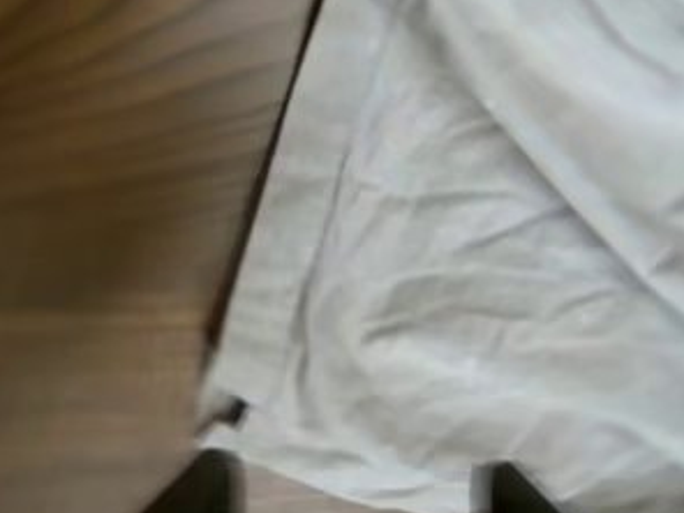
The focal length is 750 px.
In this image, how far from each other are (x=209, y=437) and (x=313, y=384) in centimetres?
5.0

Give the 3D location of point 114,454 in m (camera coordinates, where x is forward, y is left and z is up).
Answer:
(0.321, 0.095, -0.083)

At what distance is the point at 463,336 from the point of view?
0.331 metres

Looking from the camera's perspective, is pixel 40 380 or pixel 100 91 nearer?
pixel 100 91

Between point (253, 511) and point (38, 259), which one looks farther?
point (253, 511)

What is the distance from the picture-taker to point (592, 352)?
0.345m

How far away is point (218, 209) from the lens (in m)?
0.294

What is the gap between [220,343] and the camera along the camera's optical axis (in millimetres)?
313

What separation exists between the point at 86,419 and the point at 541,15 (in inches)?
9.67

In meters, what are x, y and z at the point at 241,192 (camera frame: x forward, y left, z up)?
(0.294, 0.039, 0.025)

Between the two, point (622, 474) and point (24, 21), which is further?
point (622, 474)

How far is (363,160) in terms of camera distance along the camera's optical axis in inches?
11.72

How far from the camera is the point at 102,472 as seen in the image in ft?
1.060

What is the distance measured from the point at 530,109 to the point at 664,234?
0.288 ft

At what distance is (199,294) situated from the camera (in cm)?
30.5

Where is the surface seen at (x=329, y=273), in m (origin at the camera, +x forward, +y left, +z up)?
(0.311, 0.005, -0.007)

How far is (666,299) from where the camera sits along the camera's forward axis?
340mm

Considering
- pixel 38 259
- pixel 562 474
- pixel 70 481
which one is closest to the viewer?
pixel 38 259

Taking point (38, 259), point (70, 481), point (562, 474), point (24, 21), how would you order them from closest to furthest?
point (24, 21)
point (38, 259)
point (70, 481)
point (562, 474)

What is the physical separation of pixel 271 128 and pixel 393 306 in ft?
0.302

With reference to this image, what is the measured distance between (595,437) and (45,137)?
0.909ft

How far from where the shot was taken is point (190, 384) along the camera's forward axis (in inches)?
12.47

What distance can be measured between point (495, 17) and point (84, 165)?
0.546ft
